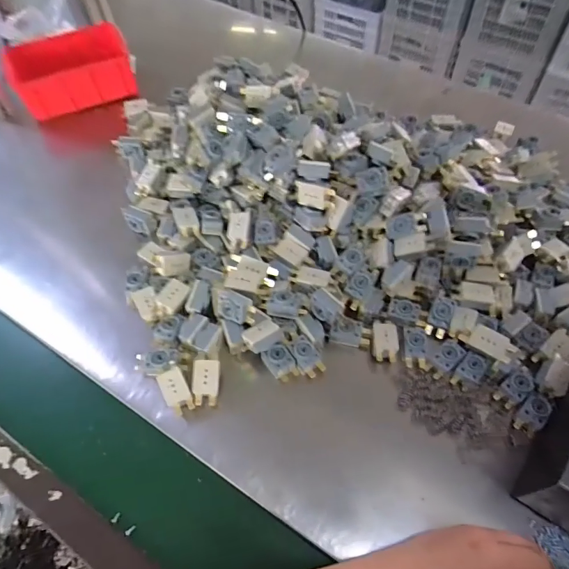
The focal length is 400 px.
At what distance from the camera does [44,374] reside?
18.75 inches

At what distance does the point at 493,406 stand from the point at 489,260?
0.184m

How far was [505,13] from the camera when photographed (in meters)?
1.774

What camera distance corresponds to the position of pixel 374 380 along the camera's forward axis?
44.9 cm

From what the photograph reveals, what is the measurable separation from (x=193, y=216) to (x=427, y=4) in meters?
1.928

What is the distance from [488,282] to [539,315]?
71mm

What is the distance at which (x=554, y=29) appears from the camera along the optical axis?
67.99 inches

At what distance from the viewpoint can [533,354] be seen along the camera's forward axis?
0.451 m

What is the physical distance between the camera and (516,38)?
1802 millimetres

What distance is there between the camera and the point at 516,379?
0.427m

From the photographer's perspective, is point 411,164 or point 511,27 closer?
point 411,164

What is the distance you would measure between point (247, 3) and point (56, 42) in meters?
2.081

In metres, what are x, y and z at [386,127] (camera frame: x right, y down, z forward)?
(0.139, -0.201, 0.583)

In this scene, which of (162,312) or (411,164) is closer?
(162,312)

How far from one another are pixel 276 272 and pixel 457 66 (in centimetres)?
196.8

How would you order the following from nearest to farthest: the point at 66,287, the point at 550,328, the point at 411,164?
the point at 550,328 < the point at 411,164 < the point at 66,287

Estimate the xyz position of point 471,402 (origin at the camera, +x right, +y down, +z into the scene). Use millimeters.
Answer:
(206, 133, 419)

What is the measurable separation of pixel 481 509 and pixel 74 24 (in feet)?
3.397

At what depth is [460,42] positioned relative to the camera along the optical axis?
197.8cm

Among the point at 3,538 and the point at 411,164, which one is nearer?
the point at 411,164

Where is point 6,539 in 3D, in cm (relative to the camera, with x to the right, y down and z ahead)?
(-52.4, 48.3, 69.5)

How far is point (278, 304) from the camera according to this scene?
470mm

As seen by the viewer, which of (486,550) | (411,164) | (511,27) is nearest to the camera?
(486,550)
